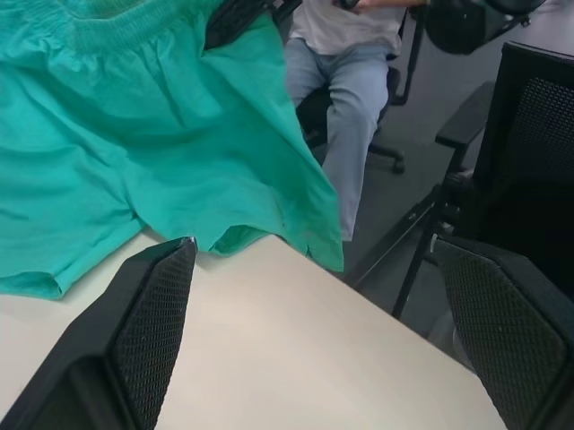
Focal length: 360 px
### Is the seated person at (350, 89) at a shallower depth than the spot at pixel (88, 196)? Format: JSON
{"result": false}

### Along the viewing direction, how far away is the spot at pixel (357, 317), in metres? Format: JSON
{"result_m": 0.224}

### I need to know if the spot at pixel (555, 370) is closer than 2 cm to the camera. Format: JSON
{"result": false}

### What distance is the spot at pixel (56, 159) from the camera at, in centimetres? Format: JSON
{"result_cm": 29.7}

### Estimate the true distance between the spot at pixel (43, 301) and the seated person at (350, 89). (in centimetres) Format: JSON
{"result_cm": 106.9}

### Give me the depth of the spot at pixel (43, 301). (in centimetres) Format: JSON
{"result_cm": 26.0}

